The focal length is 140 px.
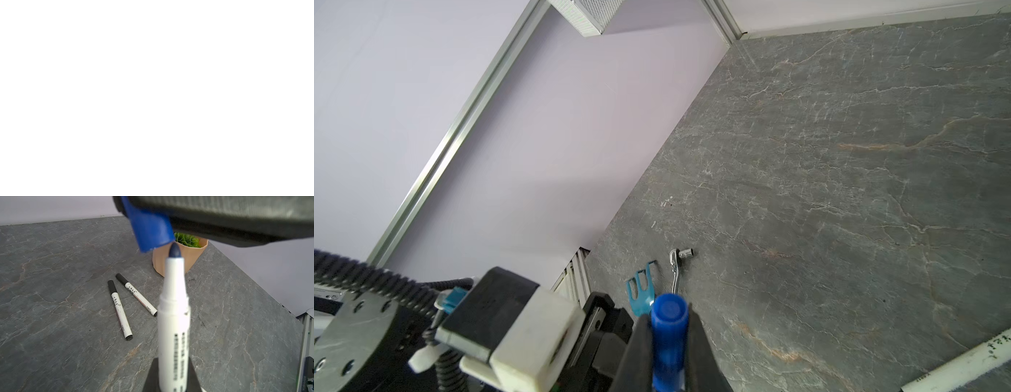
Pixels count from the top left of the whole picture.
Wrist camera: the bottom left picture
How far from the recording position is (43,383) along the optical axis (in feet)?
0.70

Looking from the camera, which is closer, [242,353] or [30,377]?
[30,377]

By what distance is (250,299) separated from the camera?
446 mm

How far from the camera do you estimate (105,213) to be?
0.49m

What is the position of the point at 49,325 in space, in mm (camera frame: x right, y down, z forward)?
(-185, 50, 256)

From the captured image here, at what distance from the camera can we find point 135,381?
23.9 cm

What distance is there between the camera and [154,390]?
0.205 ft

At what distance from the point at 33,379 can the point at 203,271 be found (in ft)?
1.50

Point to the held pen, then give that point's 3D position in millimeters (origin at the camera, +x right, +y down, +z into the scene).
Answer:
(174, 316), at (7, 8, 52)

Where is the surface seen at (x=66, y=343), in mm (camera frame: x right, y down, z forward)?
(-150, 77, 248)

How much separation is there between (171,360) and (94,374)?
226mm

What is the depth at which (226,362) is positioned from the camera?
0.30m

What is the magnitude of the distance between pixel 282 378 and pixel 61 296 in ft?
1.72

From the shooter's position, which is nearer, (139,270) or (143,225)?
(143,225)

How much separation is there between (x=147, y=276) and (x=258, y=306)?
38.3 cm

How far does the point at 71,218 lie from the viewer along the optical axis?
0.43m

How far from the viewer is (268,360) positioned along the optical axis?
1.075 ft

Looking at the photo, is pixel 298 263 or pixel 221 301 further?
pixel 298 263
